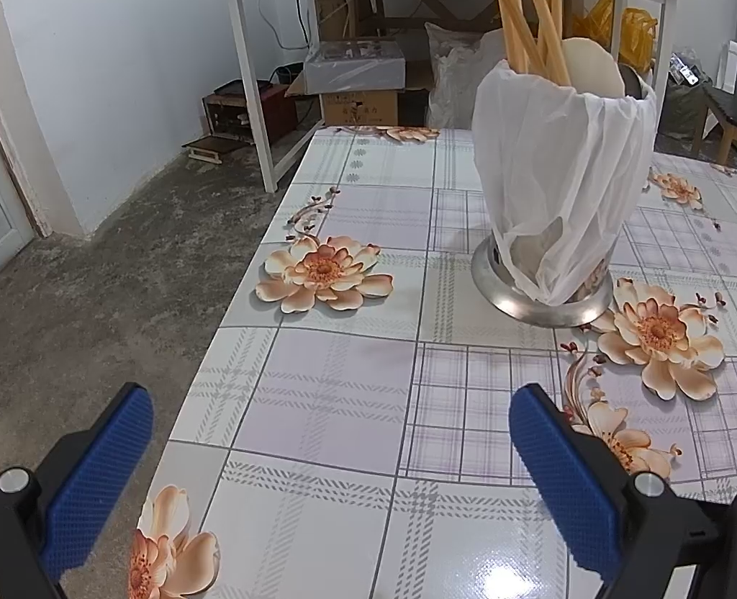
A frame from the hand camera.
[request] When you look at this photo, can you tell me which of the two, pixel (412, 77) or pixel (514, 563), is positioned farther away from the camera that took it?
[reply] pixel (412, 77)
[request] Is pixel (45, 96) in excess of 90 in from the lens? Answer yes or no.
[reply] no
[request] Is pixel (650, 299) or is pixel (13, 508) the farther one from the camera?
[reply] pixel (650, 299)
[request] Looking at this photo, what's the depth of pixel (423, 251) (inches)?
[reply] 14.5
